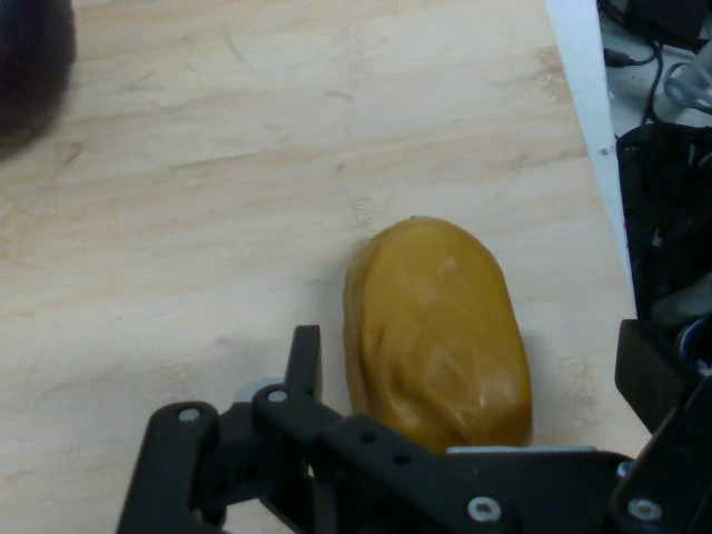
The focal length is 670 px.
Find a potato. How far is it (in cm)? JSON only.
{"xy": [439, 323], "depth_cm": 17.8}
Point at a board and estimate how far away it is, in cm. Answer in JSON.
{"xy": [224, 167], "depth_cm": 23.5}
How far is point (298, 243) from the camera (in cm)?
22.9
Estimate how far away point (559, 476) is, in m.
0.112
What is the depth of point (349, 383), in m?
0.198
